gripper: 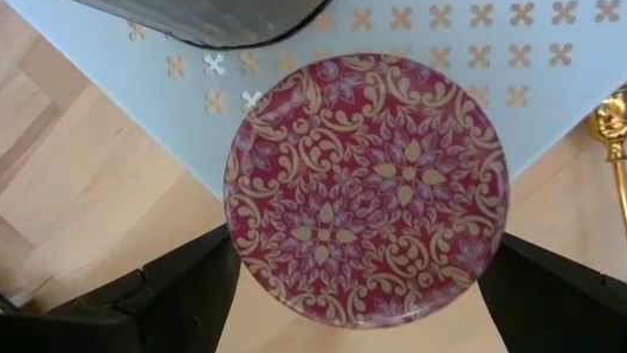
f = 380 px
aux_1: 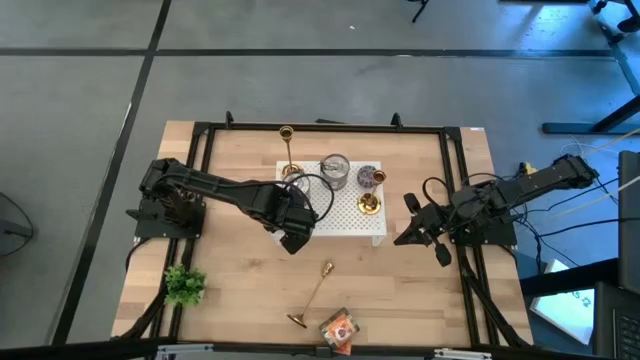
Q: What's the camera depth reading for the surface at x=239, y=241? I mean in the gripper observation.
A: approximately 3.4 in
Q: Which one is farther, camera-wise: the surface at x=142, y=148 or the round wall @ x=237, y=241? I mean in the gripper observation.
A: the surface at x=142, y=148
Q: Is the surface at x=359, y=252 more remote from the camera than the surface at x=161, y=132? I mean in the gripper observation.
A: no
